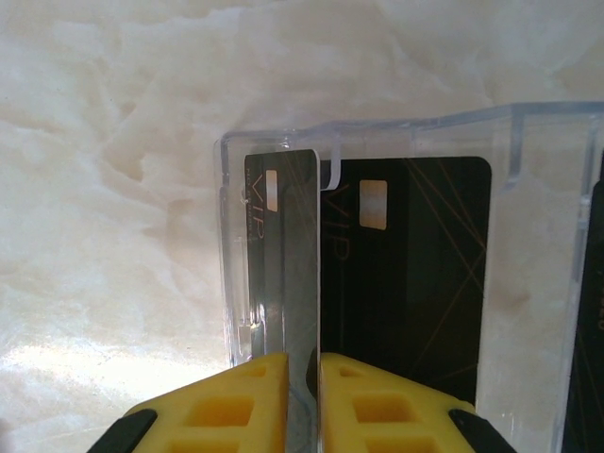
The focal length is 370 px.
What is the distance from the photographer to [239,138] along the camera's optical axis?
0.125 metres

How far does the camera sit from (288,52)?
12.2 cm

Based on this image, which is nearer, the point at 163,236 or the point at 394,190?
the point at 394,190

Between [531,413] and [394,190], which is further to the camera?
[531,413]

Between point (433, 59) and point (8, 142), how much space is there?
14.3 cm

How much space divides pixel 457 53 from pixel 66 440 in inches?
7.85

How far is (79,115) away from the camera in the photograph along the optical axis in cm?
11.8

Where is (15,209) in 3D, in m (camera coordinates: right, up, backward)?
(-0.094, 0.007, -0.121)

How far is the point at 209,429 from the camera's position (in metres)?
0.059

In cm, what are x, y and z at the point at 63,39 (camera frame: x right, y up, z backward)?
(-7.4, 5.9, -11.4)

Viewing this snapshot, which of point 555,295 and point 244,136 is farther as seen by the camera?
point 555,295

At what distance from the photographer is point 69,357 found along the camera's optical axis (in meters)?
0.131

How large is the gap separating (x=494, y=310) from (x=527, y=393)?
43 mm

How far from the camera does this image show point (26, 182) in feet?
0.393

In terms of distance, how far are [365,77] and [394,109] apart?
0.015 m

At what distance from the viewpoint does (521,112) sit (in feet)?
0.444

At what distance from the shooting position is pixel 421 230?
8.8cm

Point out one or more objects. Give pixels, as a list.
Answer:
- transparent tray [543,235]
